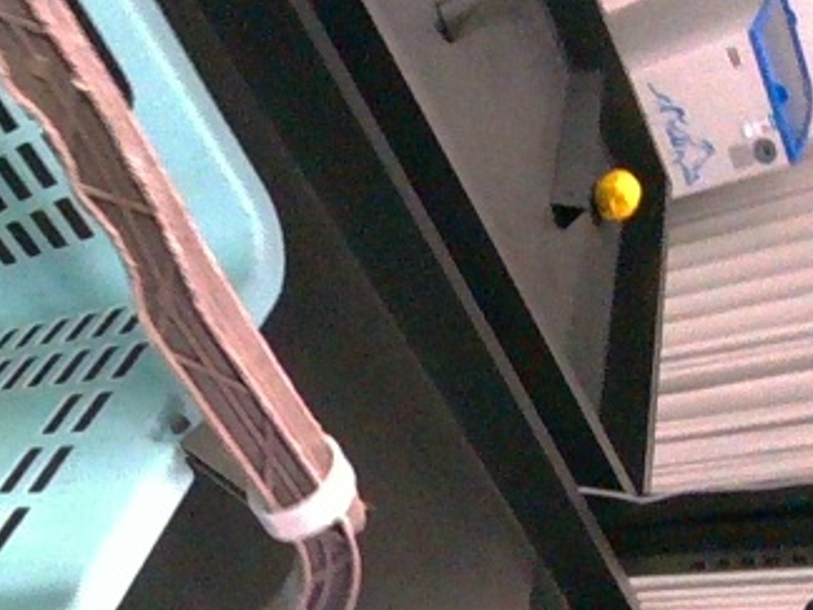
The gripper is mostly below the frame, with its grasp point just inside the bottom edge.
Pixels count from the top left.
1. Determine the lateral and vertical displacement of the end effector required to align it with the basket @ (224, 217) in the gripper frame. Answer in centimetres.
2.9cm left and 6.5cm down
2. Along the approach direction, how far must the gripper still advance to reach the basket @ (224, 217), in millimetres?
about 311mm
